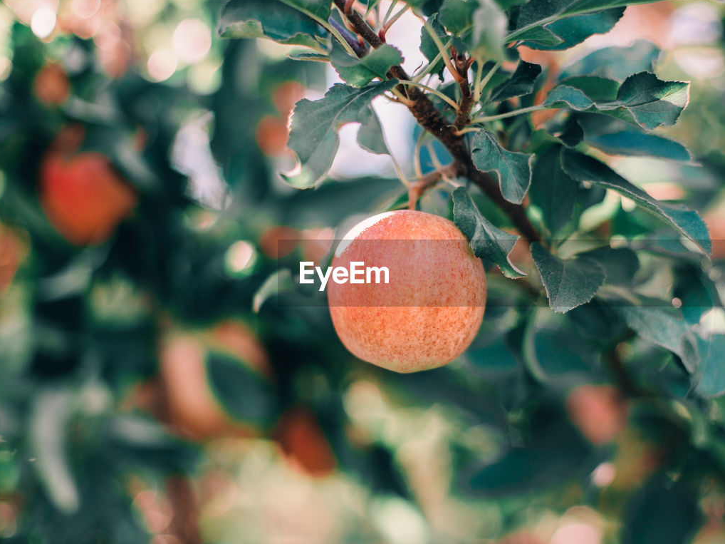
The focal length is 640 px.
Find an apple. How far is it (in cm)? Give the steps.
Pixel: (411, 292)
Opposite edges: (404, 371), (413, 212)
Size in pixels = sqrt((413 - 404)^2 + (371 - 212)^2) = 159 px
Actual size ≈ 7.2 cm
Depth = focal length * actual size / size in pixels = 640 * 7.2 / 159 = 29.0 cm
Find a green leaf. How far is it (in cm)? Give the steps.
Pixel: (639, 196)
Opposite edges: (561, 154), (711, 242)
Size in pixels = sqrt((711 - 561)^2 + (242 - 154)^2) = 174 px
Actual size ≈ 7.8 cm
Depth = focal length * actual size / size in pixels = 640 * 7.8 / 174 = 28.7 cm
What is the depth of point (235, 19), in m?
0.259
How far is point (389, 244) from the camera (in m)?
0.287
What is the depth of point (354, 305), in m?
0.291
